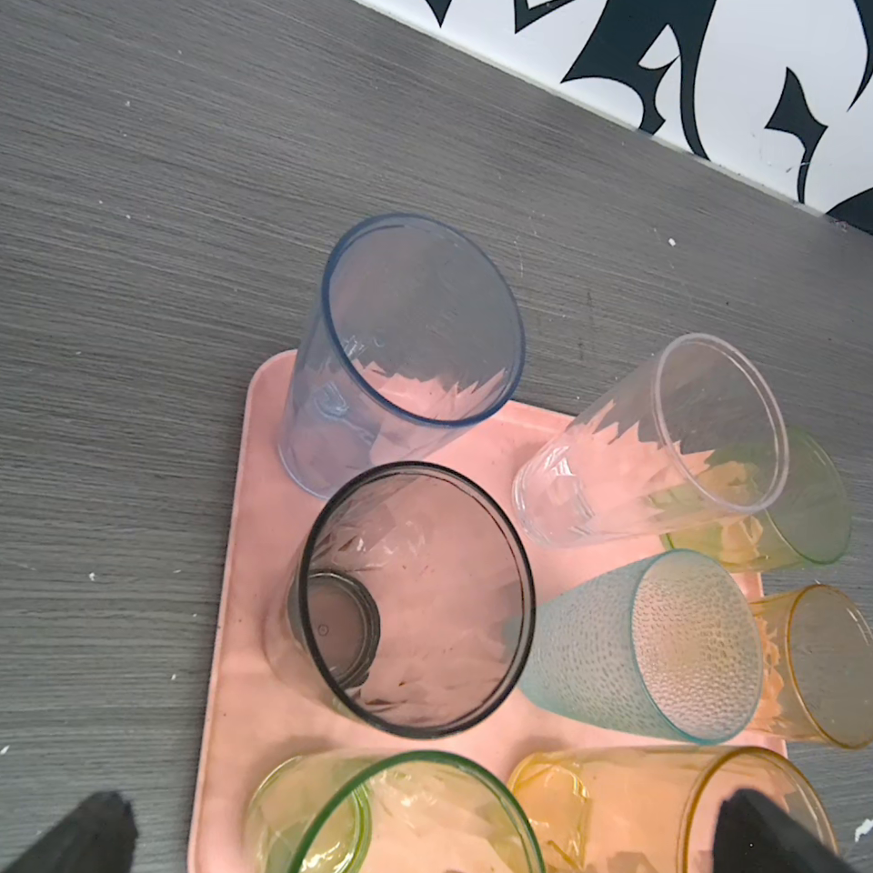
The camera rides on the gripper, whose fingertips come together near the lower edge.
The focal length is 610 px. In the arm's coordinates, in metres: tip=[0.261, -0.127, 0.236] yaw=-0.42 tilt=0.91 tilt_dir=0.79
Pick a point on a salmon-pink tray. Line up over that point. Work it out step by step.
Salmon-pink tray: pixel (266, 718)
Where the gripper would land: (219, 766)
Gap right in the picture ≈ 0.020 m
Gap up in the picture ≈ 0.020 m
Picture right, in the arm's axes = (cos(yaw), sin(yaw)) = (cos(-0.42), sin(-0.42)) = (0.913, -0.408)
Picture up, in the arm's axes = (-sin(yaw), cos(yaw)) = (0.408, 0.913)
Move = gap right * picture right + gap up * picture up = 0.020 * (0.913, -0.408) + 0.020 * (0.408, 0.913) = (0.026, 0.010) m
Target = tip + move = (0.261, -0.127) + (0.026, 0.010) = (0.287, -0.117) m
Length of the move = sqrt(0.026^2 + 0.010^2) = 0.028 m
Lined up already (within 0.02 m)? 0.028 >= 0.02, so no
